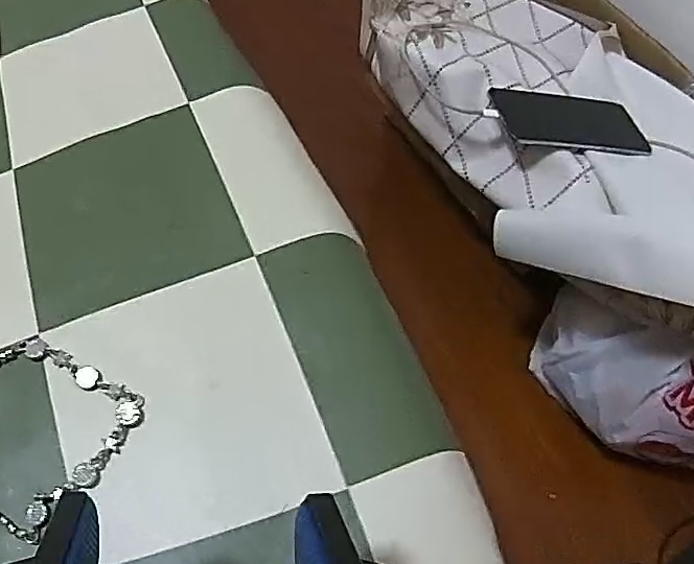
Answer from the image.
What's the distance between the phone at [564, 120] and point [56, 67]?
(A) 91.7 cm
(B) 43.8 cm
(B) 43.8 cm
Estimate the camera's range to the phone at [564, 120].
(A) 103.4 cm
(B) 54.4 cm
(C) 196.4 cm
(B) 54.4 cm
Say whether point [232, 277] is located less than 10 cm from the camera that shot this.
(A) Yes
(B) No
(B) No
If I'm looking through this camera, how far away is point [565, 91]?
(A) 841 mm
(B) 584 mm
(B) 584 mm
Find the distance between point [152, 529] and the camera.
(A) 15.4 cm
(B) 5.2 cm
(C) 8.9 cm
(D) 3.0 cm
(A) 15.4 cm
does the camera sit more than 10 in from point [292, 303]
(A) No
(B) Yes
(A) No
